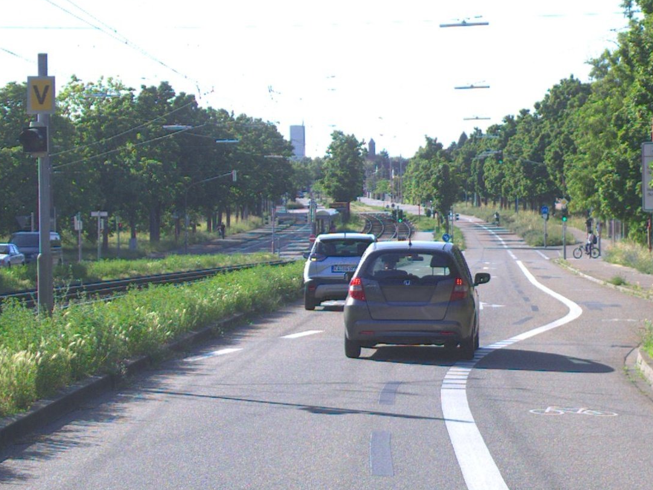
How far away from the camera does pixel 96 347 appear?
20.4 m

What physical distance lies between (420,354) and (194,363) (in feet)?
11.9

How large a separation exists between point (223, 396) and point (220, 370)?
405 centimetres

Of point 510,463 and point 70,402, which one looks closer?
point 510,463

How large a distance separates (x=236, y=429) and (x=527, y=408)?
3518 millimetres

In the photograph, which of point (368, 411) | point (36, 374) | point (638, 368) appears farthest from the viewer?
point (638, 368)

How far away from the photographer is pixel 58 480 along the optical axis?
43.7 feet

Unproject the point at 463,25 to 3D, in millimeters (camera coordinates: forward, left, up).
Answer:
(66562, -4384, 7024)

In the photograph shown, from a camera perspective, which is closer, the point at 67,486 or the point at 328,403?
the point at 67,486

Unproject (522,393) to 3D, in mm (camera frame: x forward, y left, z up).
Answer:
(20936, -1988, -1491)

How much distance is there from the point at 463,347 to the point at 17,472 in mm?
12538

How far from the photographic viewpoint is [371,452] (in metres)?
15.0

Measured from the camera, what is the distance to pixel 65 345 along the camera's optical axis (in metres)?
18.6

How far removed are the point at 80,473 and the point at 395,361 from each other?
12691 mm

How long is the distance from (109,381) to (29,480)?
6659mm

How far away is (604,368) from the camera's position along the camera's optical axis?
26.0 m

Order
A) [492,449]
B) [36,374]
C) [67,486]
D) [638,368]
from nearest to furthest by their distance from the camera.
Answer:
[67,486] → [492,449] → [36,374] → [638,368]

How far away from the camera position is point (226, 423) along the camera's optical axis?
682 inches

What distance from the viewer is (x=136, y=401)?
19.6 meters

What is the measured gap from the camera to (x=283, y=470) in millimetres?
13739

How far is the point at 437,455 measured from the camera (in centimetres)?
1478

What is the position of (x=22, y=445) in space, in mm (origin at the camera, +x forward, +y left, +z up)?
(15132, 2216, -1453)
